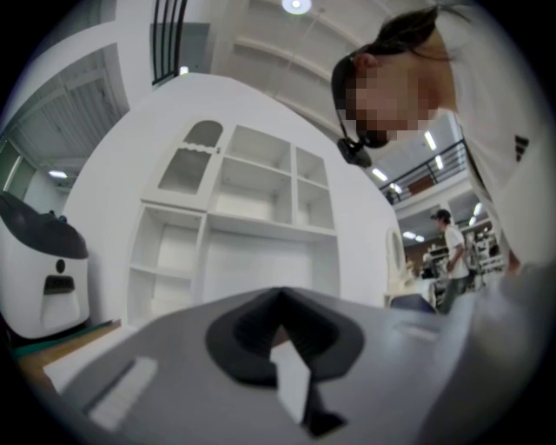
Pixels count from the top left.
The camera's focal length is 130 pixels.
Prompt: Distance from camera: which is greater, the surface at 401,214 or the surface at 240,145?
(a) the surface at 240,145
(b) the surface at 401,214
Response: b

Prompt: Less than 1 meter between the lens and the surface at 221,119?
(a) No
(b) Yes
Response: b

Prompt: Give the depth of the surface at 374,200 relative to the camera.
(a) 0.908 meters
(b) 1.628 meters
Response: b

Prompt: Compared to the surface at 162,242, how much farther from the lens is the surface at 285,112?
(a) 0.406 meters
(b) 0.865 meters
Response: b

Prompt: the depth at the surface at 195,200?
(a) 0.279 meters
(b) 0.459 meters
Response: b

Prompt: Estimate the true distance between the surface at 240,145 and the surface at 221,119.
(a) 0.422 meters
(b) 0.779 meters
(c) 0.124 meters
(d) 0.228 meters
Response: d

